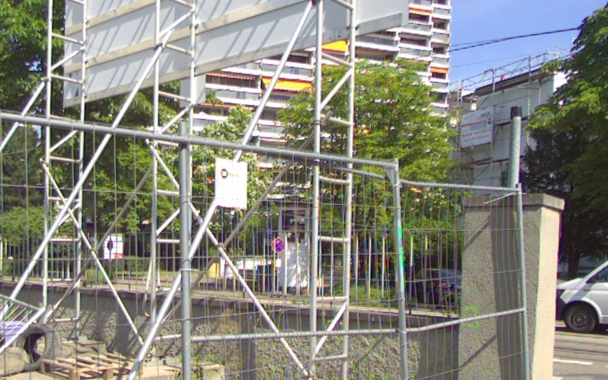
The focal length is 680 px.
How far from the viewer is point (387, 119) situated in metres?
30.0

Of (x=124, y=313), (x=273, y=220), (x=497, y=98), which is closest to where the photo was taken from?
(x=124, y=313)

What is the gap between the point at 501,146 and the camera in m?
43.1

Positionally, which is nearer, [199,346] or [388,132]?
[199,346]

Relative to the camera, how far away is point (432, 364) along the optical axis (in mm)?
6060

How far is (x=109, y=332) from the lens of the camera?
28.1 ft

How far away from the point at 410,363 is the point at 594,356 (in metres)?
8.12

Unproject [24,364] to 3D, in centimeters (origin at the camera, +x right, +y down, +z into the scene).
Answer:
(-267, 160, 613)

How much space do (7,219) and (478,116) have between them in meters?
36.1

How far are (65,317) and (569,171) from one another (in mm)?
24909

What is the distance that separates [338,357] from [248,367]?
51.1 inches

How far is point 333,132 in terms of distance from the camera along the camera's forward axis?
3067 centimetres

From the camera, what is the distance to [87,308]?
350 inches

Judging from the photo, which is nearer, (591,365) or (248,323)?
(248,323)

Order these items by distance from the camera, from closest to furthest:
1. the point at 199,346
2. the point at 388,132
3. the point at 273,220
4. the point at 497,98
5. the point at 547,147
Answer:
the point at 199,346, the point at 388,132, the point at 547,147, the point at 273,220, the point at 497,98

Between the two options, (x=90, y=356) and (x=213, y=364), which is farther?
(x=213, y=364)

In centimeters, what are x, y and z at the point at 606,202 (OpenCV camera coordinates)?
(1022, 52, 2645)

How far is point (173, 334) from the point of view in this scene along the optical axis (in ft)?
23.3

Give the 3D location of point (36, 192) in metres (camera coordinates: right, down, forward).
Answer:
(-25.08, 0.04, 61.39)

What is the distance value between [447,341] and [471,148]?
1599 inches

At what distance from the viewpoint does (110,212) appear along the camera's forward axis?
3834cm

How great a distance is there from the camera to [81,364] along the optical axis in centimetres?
673

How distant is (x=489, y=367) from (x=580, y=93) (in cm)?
2101
